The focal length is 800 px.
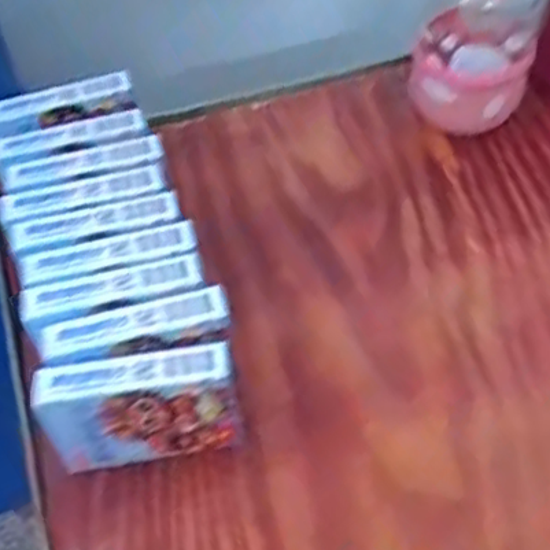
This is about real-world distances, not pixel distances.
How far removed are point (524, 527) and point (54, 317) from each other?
252 mm

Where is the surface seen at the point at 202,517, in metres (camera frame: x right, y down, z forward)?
(-0.037, 0.123, 0.400)

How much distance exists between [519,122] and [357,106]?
0.11 m

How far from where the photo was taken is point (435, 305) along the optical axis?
47.0cm

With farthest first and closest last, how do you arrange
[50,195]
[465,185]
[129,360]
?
[465,185], [50,195], [129,360]

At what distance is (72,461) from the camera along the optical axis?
40.9cm

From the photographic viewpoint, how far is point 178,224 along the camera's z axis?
1.420 ft

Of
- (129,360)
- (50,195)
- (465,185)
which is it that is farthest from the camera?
(465,185)

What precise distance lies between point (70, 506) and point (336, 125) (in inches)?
12.35

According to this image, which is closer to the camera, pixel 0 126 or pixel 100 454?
pixel 100 454

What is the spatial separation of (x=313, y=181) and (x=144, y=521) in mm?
251

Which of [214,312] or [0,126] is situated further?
[0,126]

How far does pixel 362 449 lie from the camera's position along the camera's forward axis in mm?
419

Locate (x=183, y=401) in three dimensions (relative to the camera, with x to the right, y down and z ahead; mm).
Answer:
(-44, 60, 380)

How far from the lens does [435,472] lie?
1.332ft

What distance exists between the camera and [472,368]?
1.443ft

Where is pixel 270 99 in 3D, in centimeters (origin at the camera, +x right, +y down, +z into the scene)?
(-0.3, -12.6, 59.1)

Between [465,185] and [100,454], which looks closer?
[100,454]

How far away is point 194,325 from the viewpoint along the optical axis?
0.40m

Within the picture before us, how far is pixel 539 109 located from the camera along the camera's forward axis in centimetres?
58.3

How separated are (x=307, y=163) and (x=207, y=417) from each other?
0.22 m

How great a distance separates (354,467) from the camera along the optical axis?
0.41m

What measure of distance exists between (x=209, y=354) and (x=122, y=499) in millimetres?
96
